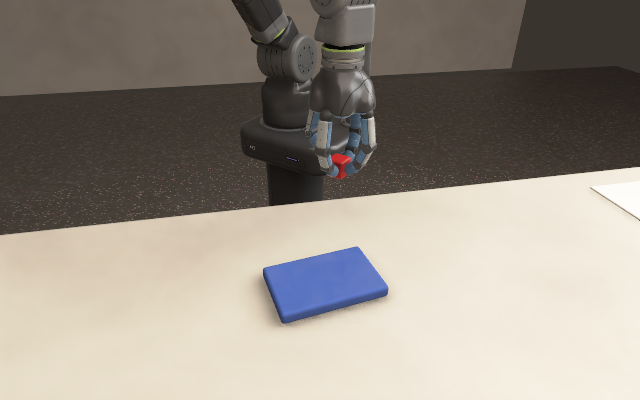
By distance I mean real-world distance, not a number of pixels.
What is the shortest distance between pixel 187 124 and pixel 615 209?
3.208 metres

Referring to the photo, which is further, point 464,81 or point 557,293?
point 464,81

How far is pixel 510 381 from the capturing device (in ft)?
1.543

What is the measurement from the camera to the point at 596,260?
65.0 cm

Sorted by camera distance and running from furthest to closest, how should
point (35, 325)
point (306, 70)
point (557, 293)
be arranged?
1. point (306, 70)
2. point (557, 293)
3. point (35, 325)

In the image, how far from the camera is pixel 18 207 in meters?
2.389

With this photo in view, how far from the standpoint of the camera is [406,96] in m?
4.133

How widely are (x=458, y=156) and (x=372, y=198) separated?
92.38 inches

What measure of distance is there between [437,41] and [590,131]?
199.3 cm

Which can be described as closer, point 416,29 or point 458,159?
point 458,159

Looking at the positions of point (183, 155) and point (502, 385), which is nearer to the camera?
point (502, 385)

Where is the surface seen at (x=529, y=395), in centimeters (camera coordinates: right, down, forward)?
(22.1, 20.6, 45.6)

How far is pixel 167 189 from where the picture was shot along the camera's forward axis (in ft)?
8.420

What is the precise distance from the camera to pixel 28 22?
3.864 meters

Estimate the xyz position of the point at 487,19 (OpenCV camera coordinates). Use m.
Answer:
(1.831, -1.973, 4.725)

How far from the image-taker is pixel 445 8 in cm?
457.0

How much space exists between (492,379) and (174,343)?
365 millimetres

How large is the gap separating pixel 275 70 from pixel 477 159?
220.7cm

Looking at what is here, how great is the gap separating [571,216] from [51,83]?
184.43 inches

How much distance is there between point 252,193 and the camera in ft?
8.292

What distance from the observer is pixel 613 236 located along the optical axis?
704 mm

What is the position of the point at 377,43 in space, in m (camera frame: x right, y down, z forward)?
(0.613, -1.668, 4.607)

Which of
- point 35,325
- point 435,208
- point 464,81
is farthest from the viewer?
point 464,81
